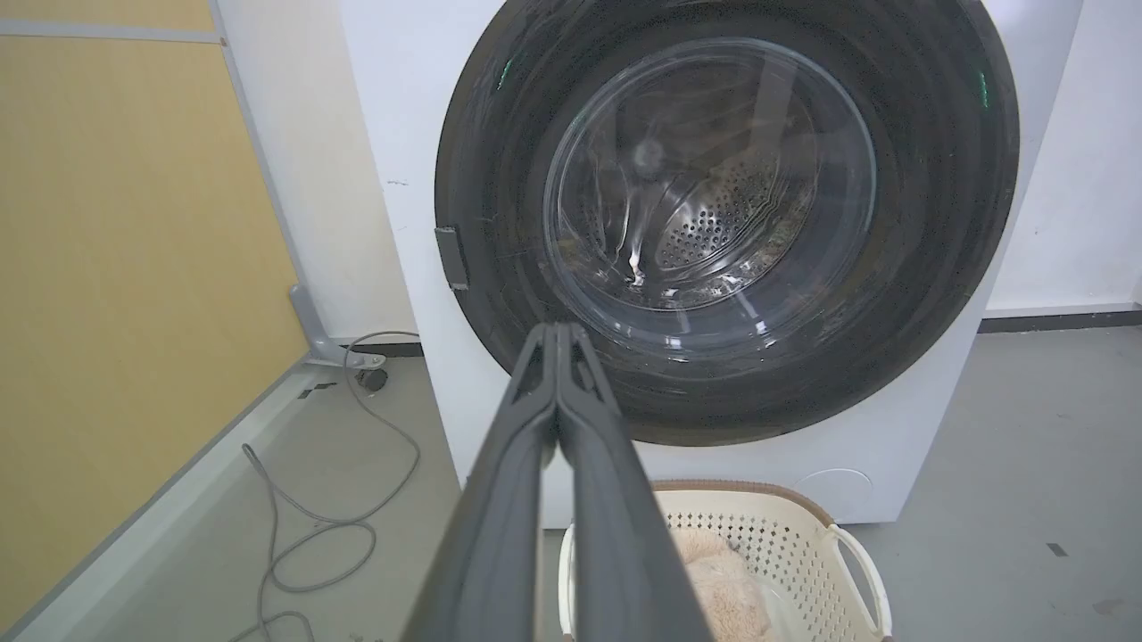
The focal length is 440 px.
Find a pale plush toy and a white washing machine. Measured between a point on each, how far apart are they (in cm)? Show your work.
Pale plush toy: at (727, 589), depth ≈ 45.1 cm
White washing machine: at (696, 175), depth ≈ 43.9 cm
Gap in the image plane ≈ 43.2 cm
Depth gap = 45.1 - 43.9 = 1.2 cm
Distance = √(gap in the image plane² + depth gap²) = √(43.2² + 1.2²) = 43.2 cm
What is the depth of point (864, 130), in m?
0.37
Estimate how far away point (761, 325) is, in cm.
47.8
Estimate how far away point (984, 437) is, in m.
0.74
